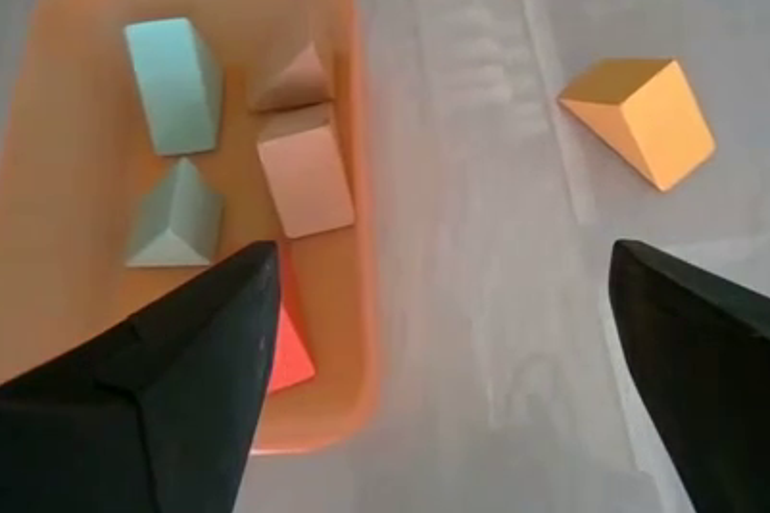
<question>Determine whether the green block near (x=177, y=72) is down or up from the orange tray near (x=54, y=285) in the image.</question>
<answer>Up</answer>
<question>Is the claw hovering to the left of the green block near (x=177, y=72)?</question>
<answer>No</answer>
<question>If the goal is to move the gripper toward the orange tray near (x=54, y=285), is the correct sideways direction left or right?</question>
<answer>Left</answer>
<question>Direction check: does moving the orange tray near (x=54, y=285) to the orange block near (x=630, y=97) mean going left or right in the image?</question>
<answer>Right</answer>
